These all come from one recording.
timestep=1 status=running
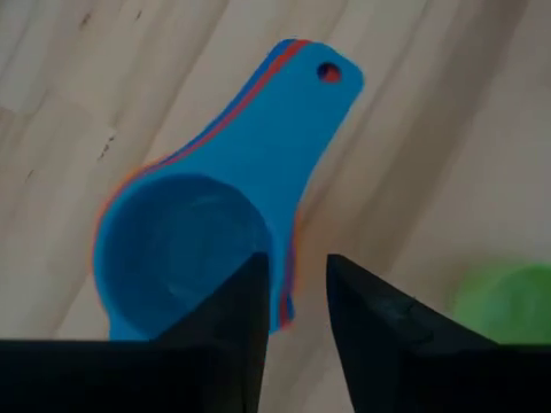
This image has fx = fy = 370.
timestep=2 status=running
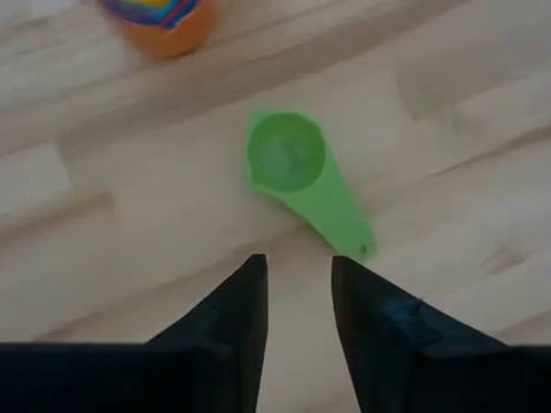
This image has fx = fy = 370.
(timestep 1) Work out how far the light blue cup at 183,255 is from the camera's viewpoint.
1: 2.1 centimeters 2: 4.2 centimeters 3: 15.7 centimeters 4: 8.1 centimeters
3
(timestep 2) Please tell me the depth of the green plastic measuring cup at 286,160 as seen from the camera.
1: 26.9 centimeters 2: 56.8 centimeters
1
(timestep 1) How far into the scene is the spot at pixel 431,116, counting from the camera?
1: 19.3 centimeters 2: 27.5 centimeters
1
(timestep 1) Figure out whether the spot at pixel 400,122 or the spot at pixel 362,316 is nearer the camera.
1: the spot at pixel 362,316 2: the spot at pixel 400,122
1
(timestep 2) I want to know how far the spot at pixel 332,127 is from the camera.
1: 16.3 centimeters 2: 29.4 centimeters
2
